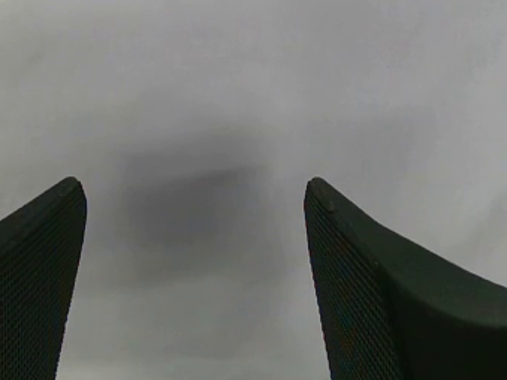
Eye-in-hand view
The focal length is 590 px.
1. Is the white cloth at <190, 30> within a radius of 4 in around the gripper fingertips?
A: Yes
B: No
A
